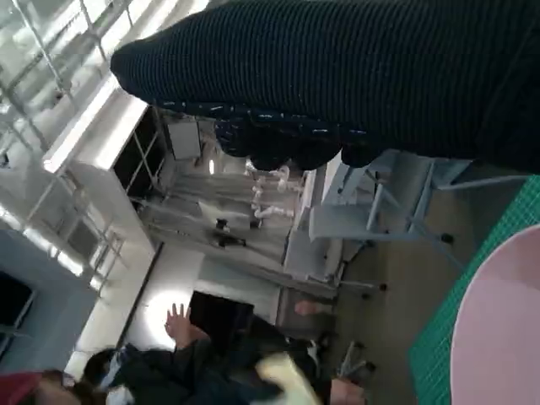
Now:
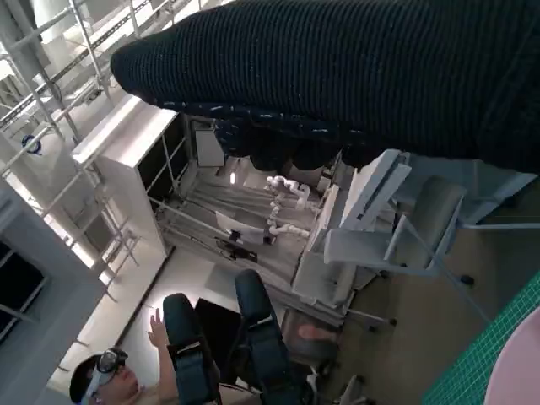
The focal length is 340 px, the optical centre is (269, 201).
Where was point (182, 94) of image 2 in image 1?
on the gripper
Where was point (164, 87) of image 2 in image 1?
on the gripper
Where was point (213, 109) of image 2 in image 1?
on the gripper
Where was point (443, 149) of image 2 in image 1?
on the gripper
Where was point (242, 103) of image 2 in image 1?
on the gripper
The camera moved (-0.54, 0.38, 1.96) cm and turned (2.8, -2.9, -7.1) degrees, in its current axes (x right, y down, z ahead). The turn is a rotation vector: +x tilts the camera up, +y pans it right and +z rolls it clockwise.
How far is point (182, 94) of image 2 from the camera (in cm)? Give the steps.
Match in image 1: it moves with the camera, so can't triangulate
Depth ≈ 9.5 cm
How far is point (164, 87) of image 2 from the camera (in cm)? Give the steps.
Match in image 1: it moves with the camera, so can't triangulate
Depth ≈ 9.6 cm
